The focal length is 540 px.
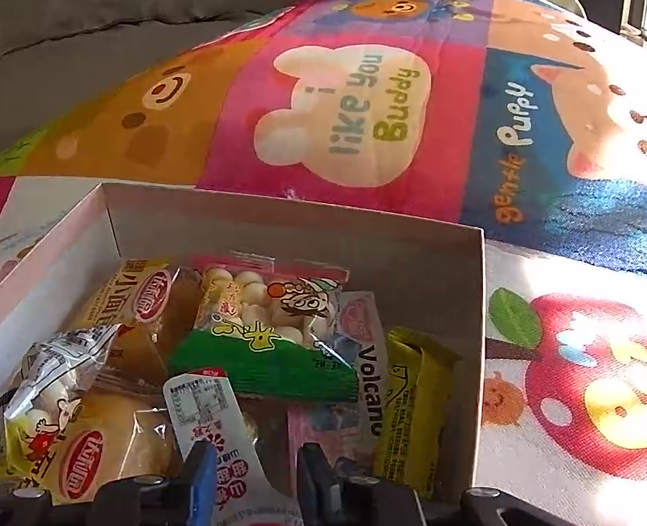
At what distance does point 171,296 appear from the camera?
23.4cm

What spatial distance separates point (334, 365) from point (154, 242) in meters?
0.129

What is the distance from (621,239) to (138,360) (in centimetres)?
31.4

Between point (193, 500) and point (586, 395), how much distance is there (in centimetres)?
22.3

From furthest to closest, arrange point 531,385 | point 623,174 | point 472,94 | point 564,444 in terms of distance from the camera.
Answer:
point 472,94 > point 623,174 > point 531,385 > point 564,444

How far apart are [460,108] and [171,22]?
111.2 centimetres

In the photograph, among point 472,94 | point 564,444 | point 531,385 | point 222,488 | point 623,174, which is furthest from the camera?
point 472,94

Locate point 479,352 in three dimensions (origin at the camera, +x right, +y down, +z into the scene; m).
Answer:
(0.054, 0.029, 0.178)

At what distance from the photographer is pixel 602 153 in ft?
1.177

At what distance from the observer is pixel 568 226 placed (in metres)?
0.345

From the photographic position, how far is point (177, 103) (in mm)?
439

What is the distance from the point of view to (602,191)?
1.140ft

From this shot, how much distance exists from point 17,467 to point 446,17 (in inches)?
19.96

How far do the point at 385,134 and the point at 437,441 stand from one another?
0.862 ft

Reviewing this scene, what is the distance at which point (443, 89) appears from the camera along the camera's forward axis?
39.8 cm

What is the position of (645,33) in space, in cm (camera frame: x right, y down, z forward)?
(223.6, -161.7, 302.4)

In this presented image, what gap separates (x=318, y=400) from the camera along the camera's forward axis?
20.0 cm

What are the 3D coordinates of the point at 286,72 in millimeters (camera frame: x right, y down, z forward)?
(-27, -159, 432)

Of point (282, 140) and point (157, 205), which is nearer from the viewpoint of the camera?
point (157, 205)

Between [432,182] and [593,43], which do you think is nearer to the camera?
[432,182]

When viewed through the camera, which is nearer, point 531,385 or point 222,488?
point 222,488

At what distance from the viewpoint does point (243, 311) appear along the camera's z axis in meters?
0.217

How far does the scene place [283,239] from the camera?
0.860 feet
